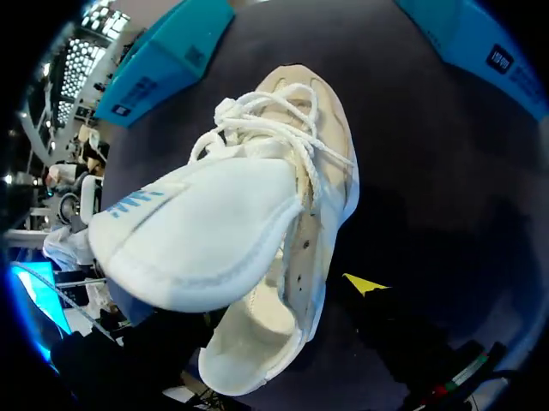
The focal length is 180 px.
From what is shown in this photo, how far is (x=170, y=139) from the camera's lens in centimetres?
25.6

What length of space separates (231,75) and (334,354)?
1.371ft

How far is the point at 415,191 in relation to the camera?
14.4 cm

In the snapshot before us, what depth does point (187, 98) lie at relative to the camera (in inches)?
9.82

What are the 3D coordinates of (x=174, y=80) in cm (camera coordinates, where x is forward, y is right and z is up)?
(22.3, -21.0, 24.4)

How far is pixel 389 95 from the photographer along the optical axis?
150 millimetres

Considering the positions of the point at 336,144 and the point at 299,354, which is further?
the point at 299,354

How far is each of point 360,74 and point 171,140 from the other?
0.308 m

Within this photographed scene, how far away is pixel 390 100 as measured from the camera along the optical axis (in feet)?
0.491

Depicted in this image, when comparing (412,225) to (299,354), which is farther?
(299,354)

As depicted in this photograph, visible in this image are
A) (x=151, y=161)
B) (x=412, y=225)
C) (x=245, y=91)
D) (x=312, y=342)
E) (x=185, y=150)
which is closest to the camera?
(x=412, y=225)

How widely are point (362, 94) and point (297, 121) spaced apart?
128 millimetres

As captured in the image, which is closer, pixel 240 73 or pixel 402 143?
pixel 402 143

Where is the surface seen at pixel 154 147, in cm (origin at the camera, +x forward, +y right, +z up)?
(27.3, -26.3, 12.5)

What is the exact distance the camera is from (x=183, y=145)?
241 mm

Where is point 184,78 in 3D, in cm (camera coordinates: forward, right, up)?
(22.4, -18.6, 24.3)

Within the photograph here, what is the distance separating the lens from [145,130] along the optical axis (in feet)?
0.981

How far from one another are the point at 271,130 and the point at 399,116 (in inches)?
6.19

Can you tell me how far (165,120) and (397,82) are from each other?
0.398 metres

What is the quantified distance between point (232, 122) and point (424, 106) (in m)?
0.207

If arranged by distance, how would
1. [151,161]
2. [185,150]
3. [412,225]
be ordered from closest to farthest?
[412,225], [185,150], [151,161]

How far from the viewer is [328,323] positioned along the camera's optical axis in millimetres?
166

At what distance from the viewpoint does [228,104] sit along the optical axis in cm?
8.3
